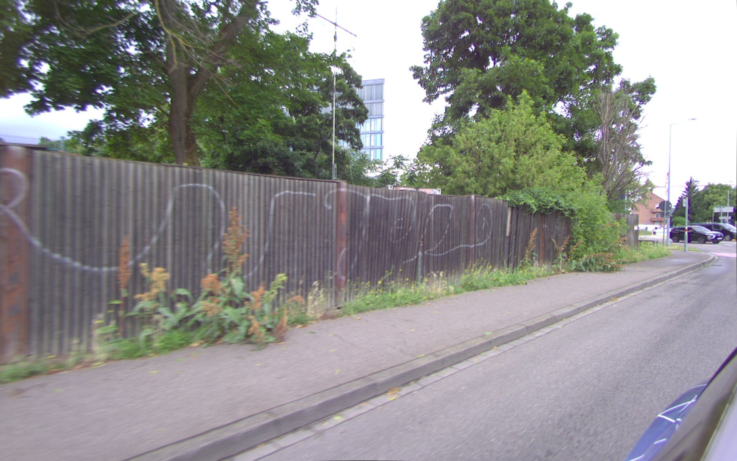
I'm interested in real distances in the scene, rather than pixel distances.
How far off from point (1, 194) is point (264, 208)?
2.69 meters

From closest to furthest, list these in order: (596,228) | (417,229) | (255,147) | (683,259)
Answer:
(417,229) → (596,228) → (683,259) → (255,147)

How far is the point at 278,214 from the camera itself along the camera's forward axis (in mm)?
5537

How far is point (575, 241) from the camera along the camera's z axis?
13496 mm

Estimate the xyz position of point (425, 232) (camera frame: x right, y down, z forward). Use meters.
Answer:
(1.25, 0.13, 7.75)

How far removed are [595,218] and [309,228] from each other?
39.6 ft

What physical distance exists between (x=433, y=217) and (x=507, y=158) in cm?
767

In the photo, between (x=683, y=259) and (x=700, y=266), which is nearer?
(x=700, y=266)

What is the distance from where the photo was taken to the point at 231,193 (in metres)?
5.08

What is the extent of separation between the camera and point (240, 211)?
517 centimetres

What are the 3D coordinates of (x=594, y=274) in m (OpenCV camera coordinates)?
(6.35, 1.29, 10.50)

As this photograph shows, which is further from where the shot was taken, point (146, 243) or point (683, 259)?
point (683, 259)

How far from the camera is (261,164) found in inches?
1005

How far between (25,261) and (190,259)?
1534mm

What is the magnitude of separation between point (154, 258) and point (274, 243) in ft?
5.09

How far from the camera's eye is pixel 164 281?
395 centimetres

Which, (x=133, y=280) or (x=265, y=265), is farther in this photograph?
(x=265, y=265)

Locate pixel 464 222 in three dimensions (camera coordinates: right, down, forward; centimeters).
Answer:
(228, -7, 865)

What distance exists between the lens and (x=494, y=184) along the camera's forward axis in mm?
14704

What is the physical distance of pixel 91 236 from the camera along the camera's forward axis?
160 inches

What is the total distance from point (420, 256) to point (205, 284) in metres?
4.28

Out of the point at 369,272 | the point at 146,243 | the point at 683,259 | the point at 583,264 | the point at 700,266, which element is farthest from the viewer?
the point at 683,259

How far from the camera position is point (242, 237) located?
185 inches
